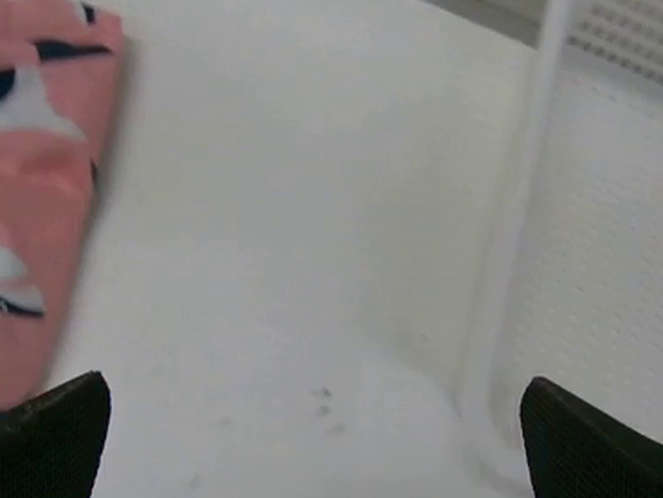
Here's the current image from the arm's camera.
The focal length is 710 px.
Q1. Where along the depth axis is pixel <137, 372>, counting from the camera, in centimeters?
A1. Pixel <137, 372> sits about 39.3 cm away.

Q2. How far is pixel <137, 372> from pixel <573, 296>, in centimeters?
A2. Best guess: 28.4 cm.

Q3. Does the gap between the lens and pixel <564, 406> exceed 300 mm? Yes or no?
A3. no

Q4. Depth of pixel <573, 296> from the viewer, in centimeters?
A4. It's roughly 47.0 cm from the lens.

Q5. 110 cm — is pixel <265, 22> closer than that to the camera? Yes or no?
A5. yes

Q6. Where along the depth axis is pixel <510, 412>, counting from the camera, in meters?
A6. The camera is 0.434 m from pixel <510, 412>.

